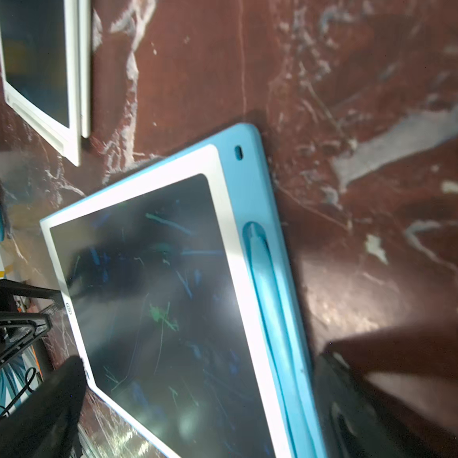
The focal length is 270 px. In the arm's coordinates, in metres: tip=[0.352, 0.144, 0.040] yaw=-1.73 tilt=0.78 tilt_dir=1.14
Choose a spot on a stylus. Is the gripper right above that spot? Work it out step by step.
Stylus: pixel (267, 291)
Where the gripper would land: (243, 329)
Gap right in the picture ≈ 0.011 m
Gap up in the picture ≈ 0.022 m
Picture right, in the arm's axes = (cos(yaw), sin(yaw)) = (cos(-1.73), sin(-1.73)) = (-0.159, -0.987)
Picture up, in the arm's axes = (-sin(yaw), cos(yaw)) = (0.987, -0.159)
Move = gap right × picture right + gap up × picture up = 0.011 × (-0.159, -0.987) + 0.022 × (0.987, -0.159) = (0.020, -0.014) m
Goal = tip + move = (0.352, 0.144) + (0.020, -0.014) = (0.372, 0.130) m
Distance to move = √(0.020² + (-0.014)²) = 0.024 m
Lined up (within 0.02 m)? 0.024 ≥ 0.02, so no
